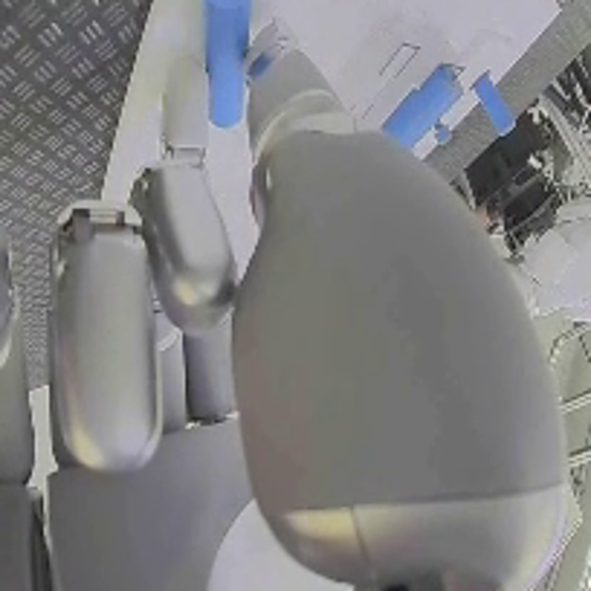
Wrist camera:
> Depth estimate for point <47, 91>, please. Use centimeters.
Looks like 9.6 centimeters.
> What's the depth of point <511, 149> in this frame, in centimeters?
The depth is 156.6 centimeters.
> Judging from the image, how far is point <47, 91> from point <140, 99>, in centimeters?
Approximately 3.3 centimeters.
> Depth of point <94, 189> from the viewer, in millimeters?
Depth: 151 millimeters.
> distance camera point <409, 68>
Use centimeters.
Depth: 19.7 centimeters.
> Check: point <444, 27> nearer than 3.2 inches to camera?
nope
